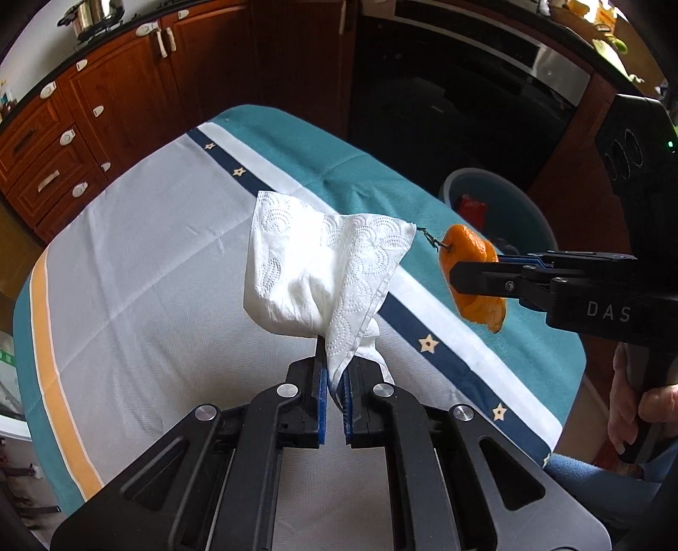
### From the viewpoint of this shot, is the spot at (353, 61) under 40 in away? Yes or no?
Yes

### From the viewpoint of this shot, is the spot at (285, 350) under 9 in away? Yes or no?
Yes

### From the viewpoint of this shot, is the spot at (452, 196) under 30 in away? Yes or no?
Yes

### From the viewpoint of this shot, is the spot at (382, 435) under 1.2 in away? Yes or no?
No

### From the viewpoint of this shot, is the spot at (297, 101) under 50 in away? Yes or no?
Yes

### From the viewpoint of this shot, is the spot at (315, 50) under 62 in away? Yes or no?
Yes

